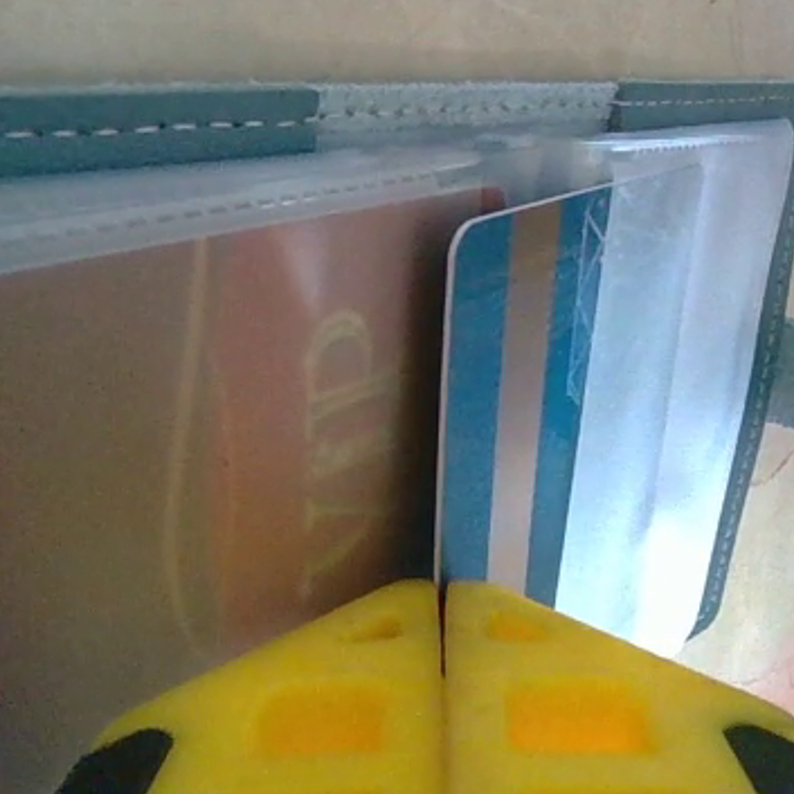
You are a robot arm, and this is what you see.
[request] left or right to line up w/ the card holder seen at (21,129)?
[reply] left
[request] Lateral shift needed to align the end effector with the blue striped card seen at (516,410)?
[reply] right by 0.3 inches
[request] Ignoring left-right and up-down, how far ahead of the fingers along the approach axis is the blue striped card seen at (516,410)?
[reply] about 0.6 inches
